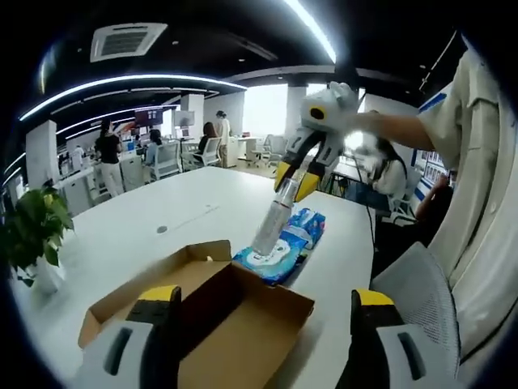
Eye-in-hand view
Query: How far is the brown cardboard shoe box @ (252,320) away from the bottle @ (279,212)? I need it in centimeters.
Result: Roughly 20.0cm
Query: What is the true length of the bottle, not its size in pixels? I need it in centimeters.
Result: Roughly 12.4cm
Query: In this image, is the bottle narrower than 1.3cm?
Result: No
